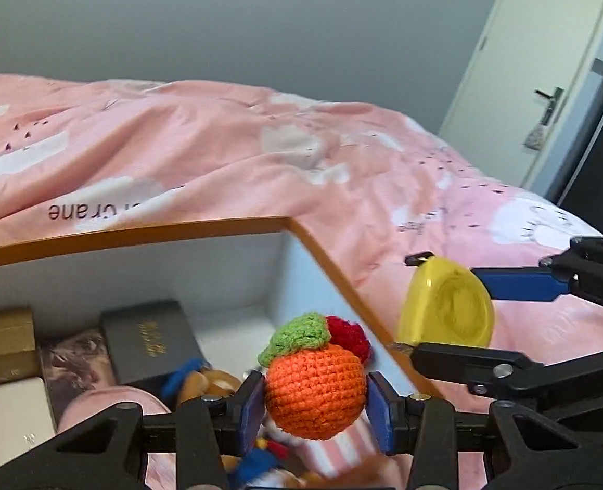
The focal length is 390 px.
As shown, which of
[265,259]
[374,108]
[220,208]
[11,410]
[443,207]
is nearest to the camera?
[11,410]

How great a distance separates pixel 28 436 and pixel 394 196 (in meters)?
0.719

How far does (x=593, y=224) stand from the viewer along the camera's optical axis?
1663 millimetres

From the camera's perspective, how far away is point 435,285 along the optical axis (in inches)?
7.08

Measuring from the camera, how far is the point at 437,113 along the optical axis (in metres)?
2.496

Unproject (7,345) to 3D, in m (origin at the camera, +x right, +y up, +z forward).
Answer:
(-0.209, -0.063, 0.209)

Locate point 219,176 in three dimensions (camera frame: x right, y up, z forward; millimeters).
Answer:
(-104, 88, 485)

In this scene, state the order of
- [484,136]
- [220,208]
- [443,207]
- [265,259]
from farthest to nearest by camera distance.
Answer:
[484,136]
[443,207]
[220,208]
[265,259]

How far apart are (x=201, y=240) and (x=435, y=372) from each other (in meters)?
0.218

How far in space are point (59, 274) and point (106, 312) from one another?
0.060m

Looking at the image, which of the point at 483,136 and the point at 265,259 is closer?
the point at 265,259

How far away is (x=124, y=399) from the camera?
0.222 m

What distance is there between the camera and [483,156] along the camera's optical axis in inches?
88.95

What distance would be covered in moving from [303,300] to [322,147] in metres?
0.480

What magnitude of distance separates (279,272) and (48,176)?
297 millimetres

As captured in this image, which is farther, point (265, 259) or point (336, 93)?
point (336, 93)

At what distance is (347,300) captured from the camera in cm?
29.9

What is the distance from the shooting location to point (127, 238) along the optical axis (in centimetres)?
26.9

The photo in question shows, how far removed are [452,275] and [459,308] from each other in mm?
17

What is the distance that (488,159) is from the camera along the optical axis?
2.220 meters

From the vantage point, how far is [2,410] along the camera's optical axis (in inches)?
7.68

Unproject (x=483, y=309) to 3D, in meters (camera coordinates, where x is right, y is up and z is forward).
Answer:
(0.093, -0.032, 0.181)

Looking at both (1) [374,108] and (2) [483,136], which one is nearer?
(1) [374,108]
